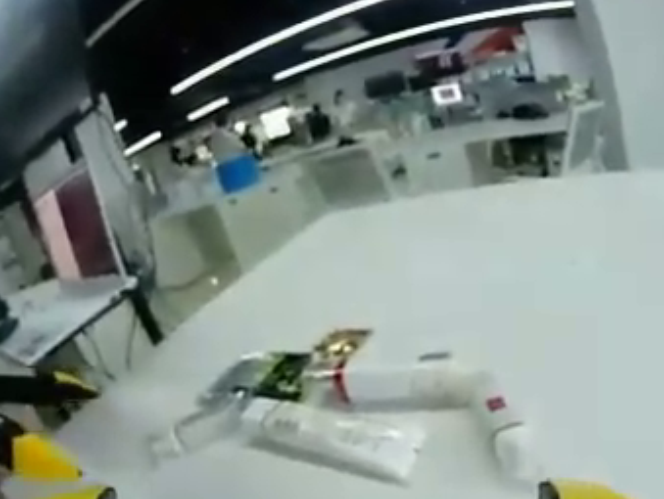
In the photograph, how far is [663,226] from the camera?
1.851 ft

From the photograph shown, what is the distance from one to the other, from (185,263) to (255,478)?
3.743 meters

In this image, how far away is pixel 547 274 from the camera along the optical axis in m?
0.540

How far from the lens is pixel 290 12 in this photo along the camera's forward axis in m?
4.136

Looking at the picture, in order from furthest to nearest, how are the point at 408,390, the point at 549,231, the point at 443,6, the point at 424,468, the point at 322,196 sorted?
the point at 443,6
the point at 322,196
the point at 549,231
the point at 408,390
the point at 424,468

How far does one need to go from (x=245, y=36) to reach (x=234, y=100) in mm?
1050

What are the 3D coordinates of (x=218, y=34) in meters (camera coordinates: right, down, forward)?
(-1.248, -2.479, 4.126)

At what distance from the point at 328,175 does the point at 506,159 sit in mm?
2095

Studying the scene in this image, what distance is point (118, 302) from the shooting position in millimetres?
666

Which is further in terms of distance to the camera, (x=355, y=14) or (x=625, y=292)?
(x=355, y=14)

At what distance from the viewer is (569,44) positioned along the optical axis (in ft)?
14.014

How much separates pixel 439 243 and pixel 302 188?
2.068m

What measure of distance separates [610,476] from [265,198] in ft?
9.453

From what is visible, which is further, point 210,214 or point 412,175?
point 210,214

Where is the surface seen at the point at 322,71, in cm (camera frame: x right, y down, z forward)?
(-12.4, -243.2, 526.7)

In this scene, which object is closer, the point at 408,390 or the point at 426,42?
the point at 408,390

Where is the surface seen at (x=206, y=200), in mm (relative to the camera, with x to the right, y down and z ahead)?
(-1016, -418, 3274)

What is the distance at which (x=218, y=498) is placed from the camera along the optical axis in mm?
324

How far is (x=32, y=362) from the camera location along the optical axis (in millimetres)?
502

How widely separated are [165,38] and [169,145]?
5.282 feet

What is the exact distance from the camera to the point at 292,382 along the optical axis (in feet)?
1.578

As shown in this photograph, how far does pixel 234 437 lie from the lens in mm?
408

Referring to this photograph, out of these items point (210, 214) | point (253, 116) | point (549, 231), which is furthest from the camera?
point (253, 116)
